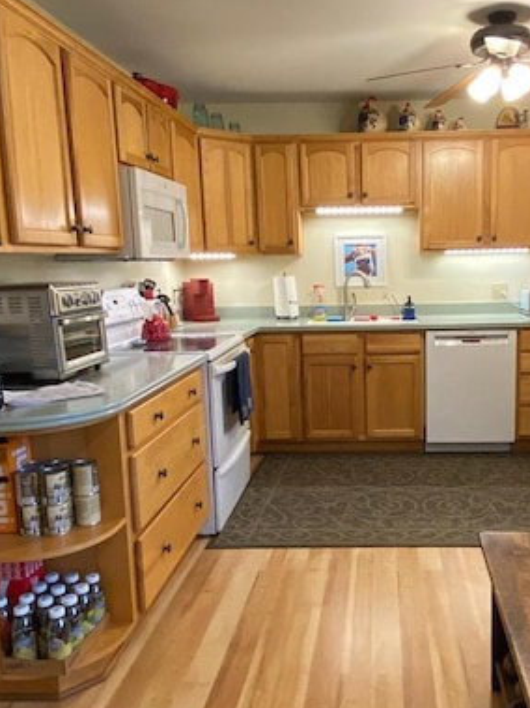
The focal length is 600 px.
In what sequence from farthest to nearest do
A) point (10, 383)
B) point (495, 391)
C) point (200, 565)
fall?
point (495, 391), point (200, 565), point (10, 383)

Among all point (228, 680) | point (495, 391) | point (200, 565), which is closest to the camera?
point (228, 680)

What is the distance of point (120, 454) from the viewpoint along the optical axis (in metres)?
2.16

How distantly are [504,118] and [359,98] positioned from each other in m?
1.02

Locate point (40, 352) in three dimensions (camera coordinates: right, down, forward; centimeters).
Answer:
(-77, 0, 237)

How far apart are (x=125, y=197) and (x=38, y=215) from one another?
777 millimetres

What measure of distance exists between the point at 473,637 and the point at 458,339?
218cm

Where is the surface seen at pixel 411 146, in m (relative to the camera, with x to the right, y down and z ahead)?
(1.03, -1.40, 4.00)

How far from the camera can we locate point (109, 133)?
9.32ft

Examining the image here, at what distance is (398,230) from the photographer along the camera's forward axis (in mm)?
4335

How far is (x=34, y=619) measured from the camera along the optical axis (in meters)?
2.08

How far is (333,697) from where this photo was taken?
1.89 m

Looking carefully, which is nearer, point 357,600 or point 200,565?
point 357,600

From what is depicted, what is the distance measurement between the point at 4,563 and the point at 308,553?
129 cm

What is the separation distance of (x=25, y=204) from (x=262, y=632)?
1.72 meters

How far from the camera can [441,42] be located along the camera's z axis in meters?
3.01

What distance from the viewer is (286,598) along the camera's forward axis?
2.47 meters

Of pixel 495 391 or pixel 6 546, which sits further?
pixel 495 391

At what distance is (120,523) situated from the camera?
7.07 feet

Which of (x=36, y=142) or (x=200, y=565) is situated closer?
(x=36, y=142)

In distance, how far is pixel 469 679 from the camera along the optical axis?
1880mm

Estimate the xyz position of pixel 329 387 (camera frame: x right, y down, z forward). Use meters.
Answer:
(0.49, 0.24, 4.12)

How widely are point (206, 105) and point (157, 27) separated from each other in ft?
4.76
